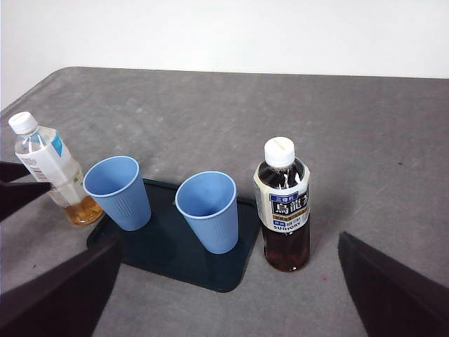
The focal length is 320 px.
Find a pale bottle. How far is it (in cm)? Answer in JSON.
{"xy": [52, 172], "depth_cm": 46.7}
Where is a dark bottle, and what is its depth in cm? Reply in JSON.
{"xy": [282, 203], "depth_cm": 33.8}
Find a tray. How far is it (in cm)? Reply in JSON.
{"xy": [176, 256], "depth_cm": 48.2}
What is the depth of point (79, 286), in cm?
9.4
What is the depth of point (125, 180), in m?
0.517
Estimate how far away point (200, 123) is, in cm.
71.9
